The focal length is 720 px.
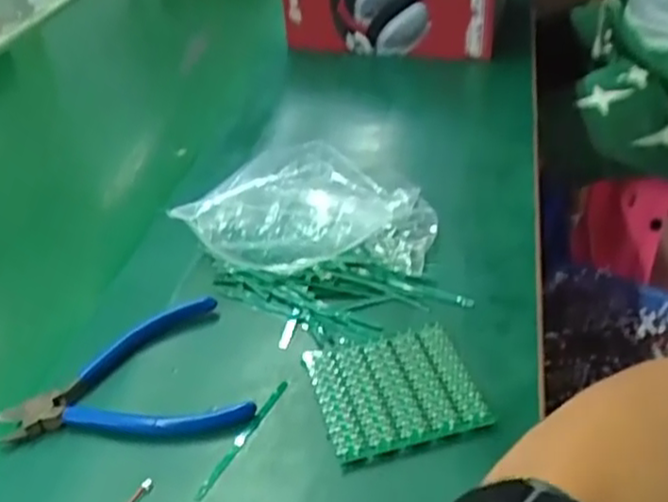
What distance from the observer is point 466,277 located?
1.671ft

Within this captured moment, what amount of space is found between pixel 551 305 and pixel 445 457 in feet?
2.308

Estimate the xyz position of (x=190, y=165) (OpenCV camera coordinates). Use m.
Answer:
(-0.130, -0.077, 0.647)

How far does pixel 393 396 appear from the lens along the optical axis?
41.2cm

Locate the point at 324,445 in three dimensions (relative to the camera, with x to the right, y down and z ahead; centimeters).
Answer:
(-0.5, 10.6, 39.0)

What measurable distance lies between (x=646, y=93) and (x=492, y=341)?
86.4 cm

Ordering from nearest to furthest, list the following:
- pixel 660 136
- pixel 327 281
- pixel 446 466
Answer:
pixel 446 466 → pixel 327 281 → pixel 660 136

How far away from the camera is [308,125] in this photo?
76.3 centimetres

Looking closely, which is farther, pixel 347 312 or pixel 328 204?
pixel 328 204

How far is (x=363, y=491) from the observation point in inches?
14.77

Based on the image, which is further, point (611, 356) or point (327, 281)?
point (611, 356)

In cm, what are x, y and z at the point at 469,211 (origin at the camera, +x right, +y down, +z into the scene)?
(10.7, -3.1, 56.6)

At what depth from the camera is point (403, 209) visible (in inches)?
21.24

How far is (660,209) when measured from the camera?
124.2 cm

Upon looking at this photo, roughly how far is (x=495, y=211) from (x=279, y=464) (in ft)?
0.936

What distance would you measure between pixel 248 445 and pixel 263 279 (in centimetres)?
14.1

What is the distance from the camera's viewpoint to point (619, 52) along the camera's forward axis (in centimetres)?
117.0

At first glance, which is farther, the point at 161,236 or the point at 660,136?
the point at 660,136

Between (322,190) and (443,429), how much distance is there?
0.751 feet

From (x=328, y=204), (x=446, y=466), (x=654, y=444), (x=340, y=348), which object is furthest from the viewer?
(x=328, y=204)

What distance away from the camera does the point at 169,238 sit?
579mm

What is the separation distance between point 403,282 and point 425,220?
66mm

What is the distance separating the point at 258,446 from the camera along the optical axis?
38.9 cm
